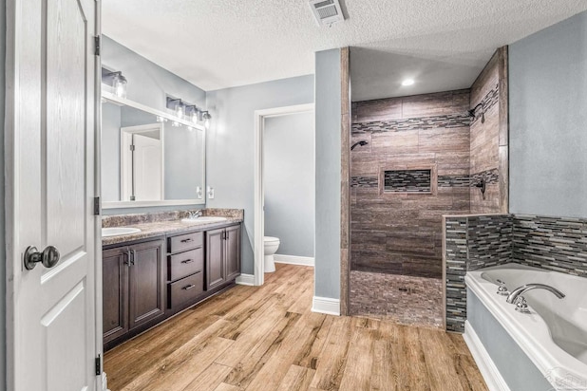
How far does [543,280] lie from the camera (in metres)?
2.07

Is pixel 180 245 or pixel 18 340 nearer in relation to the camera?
pixel 18 340

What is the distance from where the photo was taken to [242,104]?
3428 millimetres

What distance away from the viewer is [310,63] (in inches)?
113

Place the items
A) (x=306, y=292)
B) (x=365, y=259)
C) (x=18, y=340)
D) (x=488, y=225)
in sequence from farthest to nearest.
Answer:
(x=365, y=259), (x=306, y=292), (x=488, y=225), (x=18, y=340)

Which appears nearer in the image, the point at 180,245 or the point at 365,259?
the point at 180,245

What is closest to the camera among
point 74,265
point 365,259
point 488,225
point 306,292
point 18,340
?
point 18,340

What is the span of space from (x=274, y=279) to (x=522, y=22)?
11.6 feet

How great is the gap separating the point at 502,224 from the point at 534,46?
1508mm

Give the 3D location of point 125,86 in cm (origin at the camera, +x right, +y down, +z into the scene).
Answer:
(-154, -100, 251)

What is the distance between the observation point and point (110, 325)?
6.17 ft

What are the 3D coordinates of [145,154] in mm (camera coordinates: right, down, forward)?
(-1523, -426, 2816)

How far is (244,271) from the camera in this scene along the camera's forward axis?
3.39 m

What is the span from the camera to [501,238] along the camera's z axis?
235 centimetres

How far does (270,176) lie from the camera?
458cm

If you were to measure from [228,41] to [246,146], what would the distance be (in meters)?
1.21

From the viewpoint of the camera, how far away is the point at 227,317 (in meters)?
2.47

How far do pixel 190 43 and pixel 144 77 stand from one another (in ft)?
2.15

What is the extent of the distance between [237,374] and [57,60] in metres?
1.80

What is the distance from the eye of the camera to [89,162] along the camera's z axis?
4.01 ft

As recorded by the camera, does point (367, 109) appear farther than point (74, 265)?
Yes

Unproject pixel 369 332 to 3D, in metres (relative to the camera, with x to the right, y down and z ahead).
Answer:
(0.63, 1.12, 2.23)

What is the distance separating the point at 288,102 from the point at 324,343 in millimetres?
2514
